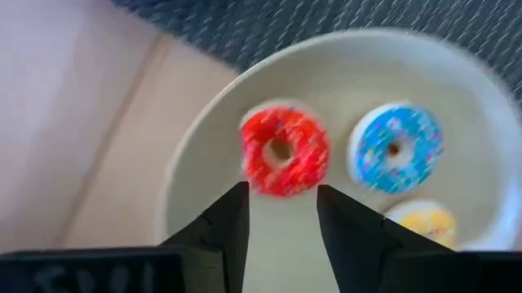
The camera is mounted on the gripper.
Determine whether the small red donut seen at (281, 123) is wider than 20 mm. Yes
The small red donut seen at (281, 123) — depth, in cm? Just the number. 12.4
